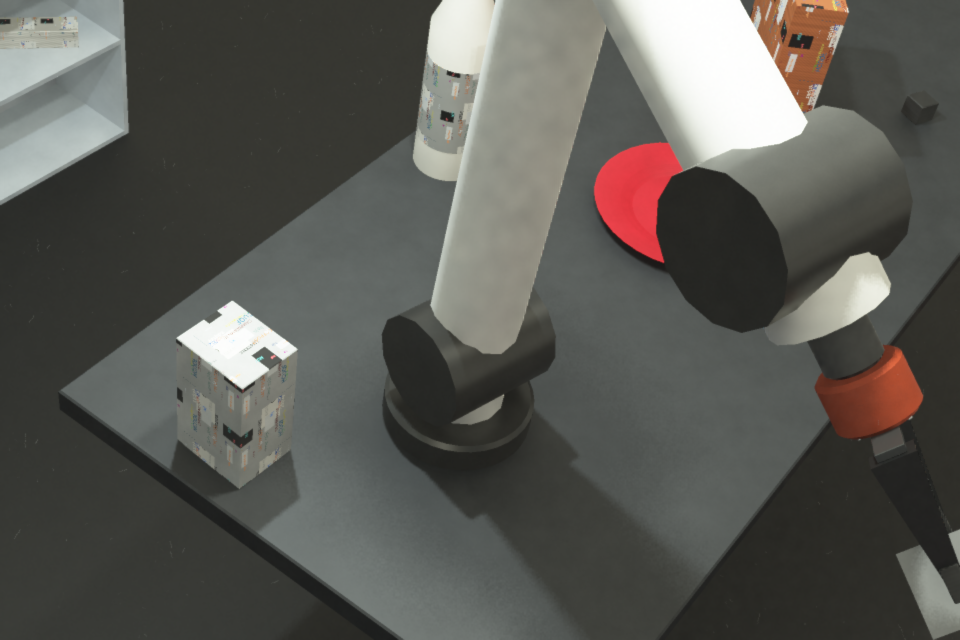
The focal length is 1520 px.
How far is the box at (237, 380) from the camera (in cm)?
139.5
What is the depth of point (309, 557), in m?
1.335
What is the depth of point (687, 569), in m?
1.380
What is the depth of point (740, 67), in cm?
94.8
